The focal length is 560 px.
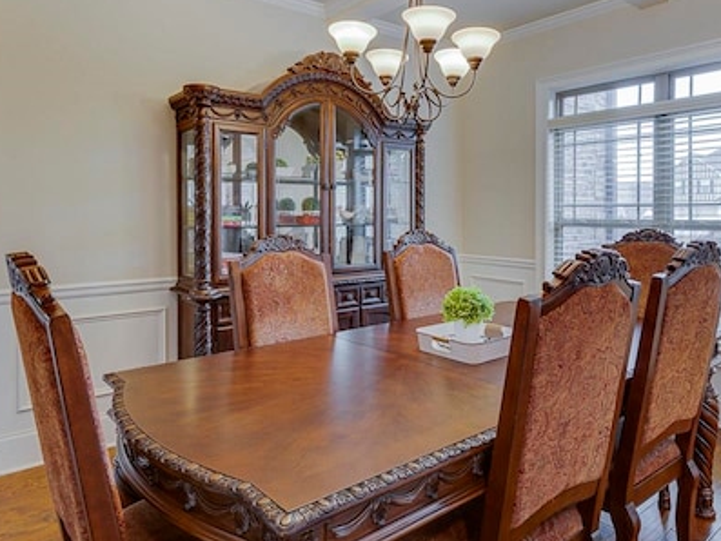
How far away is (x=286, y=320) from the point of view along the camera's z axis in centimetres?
241

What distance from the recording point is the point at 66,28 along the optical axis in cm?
290

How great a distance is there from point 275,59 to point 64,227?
1.69 m

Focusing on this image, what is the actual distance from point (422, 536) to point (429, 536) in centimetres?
2

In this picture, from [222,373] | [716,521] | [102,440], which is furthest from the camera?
[716,521]

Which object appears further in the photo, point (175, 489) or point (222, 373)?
point (222, 373)

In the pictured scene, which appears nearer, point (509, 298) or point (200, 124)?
point (200, 124)

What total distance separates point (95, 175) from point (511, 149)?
2955mm

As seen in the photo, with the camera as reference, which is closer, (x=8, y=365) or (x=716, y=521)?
(x=716, y=521)

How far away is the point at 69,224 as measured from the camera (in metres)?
2.98

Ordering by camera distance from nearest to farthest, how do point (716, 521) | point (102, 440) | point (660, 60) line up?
point (102, 440) → point (716, 521) → point (660, 60)

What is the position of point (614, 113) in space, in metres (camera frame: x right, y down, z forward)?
(1.74, -1.08, 3.73)

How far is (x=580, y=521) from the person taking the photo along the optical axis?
1.52 m

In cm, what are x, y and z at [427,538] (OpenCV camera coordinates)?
(17, 67, 144)

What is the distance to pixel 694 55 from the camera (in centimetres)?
326

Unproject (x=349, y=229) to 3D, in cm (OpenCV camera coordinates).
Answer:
(-7, -27, 369)

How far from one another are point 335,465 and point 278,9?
10.9ft

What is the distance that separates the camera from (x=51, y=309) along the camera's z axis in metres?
1.02

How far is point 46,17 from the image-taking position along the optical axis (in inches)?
112

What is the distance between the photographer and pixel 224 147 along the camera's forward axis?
10.1 feet

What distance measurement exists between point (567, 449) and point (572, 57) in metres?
3.36

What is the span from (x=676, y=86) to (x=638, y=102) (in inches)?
10.0

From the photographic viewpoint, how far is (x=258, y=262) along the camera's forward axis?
236cm
